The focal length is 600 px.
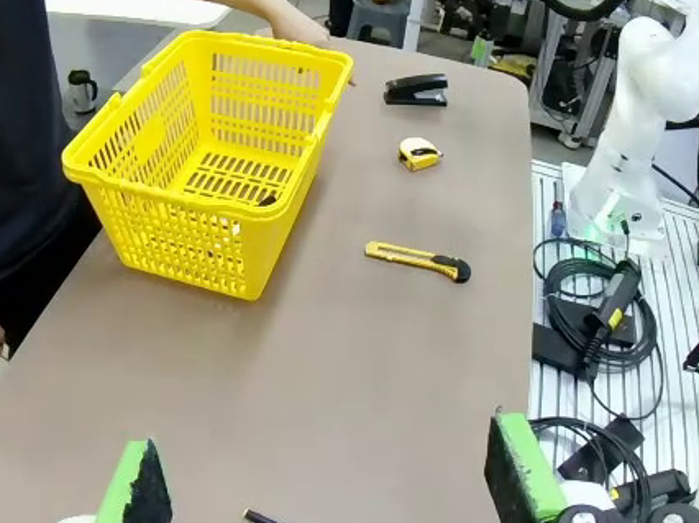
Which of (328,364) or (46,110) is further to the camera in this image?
(46,110)

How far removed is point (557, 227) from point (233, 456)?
2.558 feet

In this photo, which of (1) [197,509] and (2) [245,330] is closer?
(1) [197,509]

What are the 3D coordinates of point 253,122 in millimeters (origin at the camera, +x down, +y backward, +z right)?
(-210, -867, -142)

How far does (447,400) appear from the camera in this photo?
66.2 cm

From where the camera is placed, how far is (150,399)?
2.016ft

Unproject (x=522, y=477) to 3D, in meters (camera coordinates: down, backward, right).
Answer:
(0.043, -0.111, 0.036)

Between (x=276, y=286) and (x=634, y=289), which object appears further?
(x=634, y=289)

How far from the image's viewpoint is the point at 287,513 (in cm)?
55.1

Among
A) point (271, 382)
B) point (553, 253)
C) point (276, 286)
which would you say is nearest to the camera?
point (271, 382)

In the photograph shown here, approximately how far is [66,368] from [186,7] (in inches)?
39.84

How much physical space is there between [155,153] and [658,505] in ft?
2.802

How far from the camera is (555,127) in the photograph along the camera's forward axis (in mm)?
2521

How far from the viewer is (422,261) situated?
2.593ft

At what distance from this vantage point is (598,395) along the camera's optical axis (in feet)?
2.804

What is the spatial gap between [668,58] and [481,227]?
1.387 feet

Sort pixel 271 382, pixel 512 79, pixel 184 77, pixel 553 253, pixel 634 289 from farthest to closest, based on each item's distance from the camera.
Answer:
pixel 512 79 → pixel 553 253 → pixel 634 289 → pixel 184 77 → pixel 271 382

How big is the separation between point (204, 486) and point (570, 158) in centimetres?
234.0

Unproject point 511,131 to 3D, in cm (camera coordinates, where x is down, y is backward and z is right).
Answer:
(-23.6, -105.3, 30.0)

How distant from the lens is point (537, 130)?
8.565 feet

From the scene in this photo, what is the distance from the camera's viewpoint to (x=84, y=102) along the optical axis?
5.717ft

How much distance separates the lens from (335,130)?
985 millimetres

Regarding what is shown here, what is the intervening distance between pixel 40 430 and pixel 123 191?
278 millimetres
